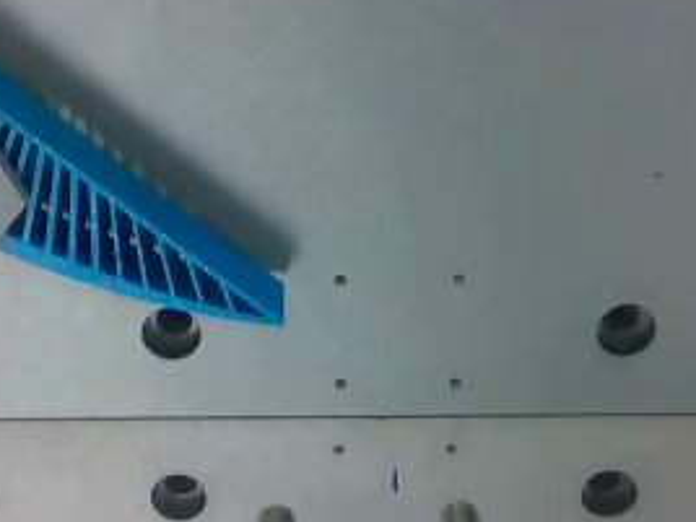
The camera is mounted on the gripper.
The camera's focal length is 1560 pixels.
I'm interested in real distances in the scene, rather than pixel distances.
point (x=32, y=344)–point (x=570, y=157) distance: 173 mm
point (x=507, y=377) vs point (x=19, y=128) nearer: point (x=19, y=128)
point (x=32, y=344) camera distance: 482 mm
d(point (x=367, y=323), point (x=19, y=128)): 125 mm
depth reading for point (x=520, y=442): 503 mm
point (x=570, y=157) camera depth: 460 mm
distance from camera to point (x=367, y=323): 482 mm
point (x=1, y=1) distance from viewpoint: 434 mm
